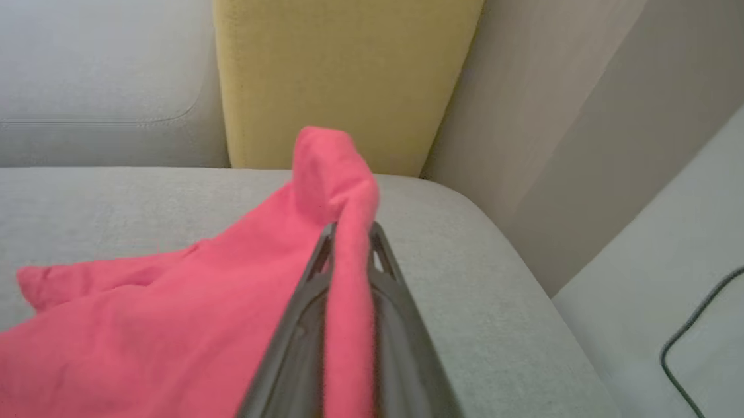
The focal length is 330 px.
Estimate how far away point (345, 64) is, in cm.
36.9
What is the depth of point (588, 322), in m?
0.557
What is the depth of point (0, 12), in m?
0.532
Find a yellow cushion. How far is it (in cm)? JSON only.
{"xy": [346, 16], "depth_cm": 33.5}
